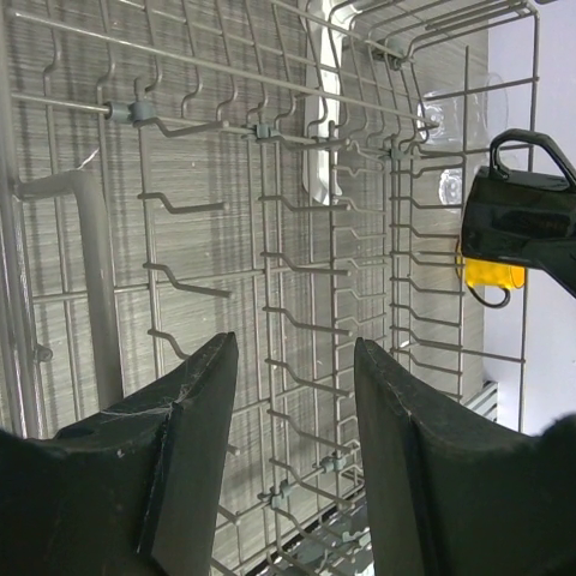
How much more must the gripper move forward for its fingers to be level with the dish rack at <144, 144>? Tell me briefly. 17.6 cm.
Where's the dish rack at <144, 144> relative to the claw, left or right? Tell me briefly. Left.
